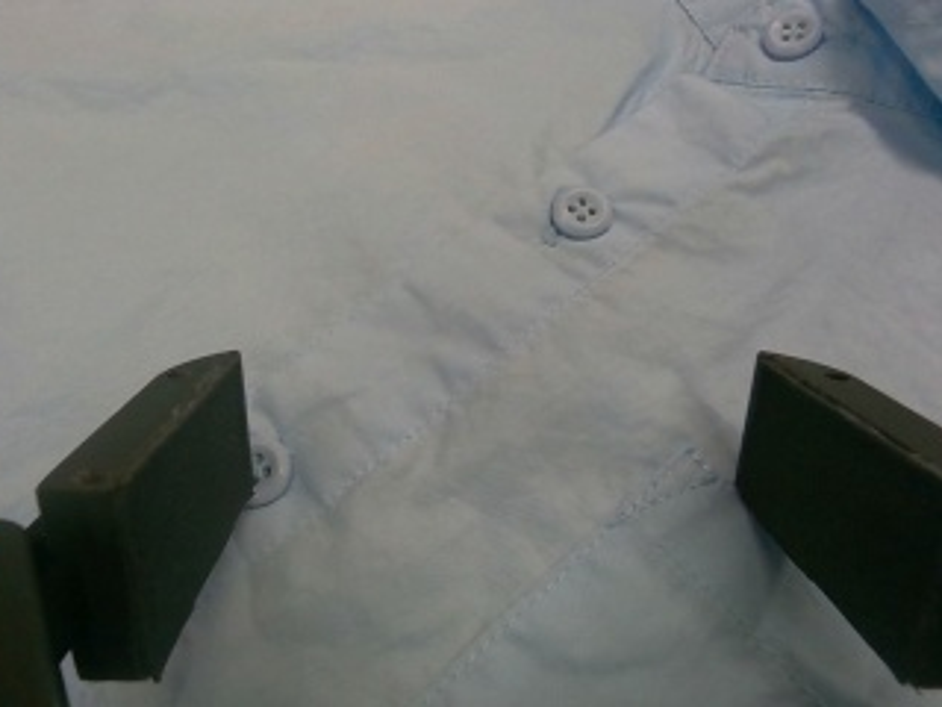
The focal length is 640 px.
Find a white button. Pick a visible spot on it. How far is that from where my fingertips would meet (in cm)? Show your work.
Where the fingertips would meet: at (488, 390), depth ≈ 11.2 cm
White button: at (581, 207), depth ≈ 12.0 cm
Ahead = object depth - fingertip depth = 12.0 - 11.2 = 0.8 cm
Right of the fingertips ≈ 1.8 cm
Down from the fingertips ≈ -3.4 cm
Straight-line distance = √(ahead² + right² + down²) = √(0.8² + 1.8² + (-3.4)²) = 3.9 cm
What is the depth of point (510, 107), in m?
0.148
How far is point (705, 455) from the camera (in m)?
0.103
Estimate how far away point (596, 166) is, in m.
0.129
